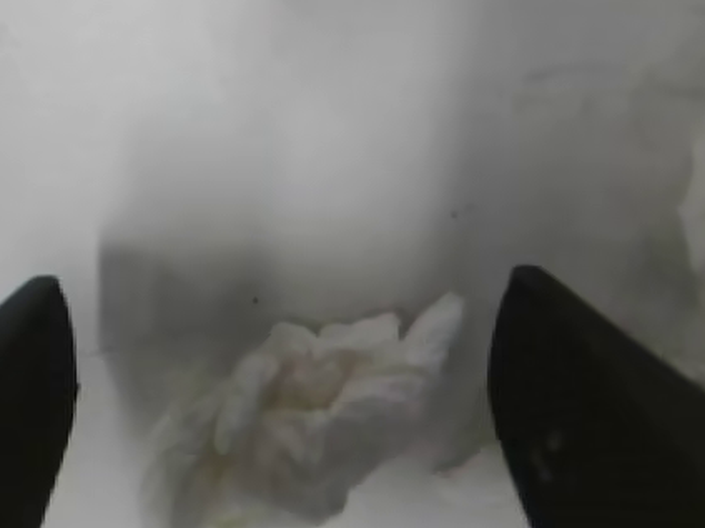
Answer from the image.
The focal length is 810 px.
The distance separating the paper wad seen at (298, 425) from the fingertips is 1.5 centimetres.
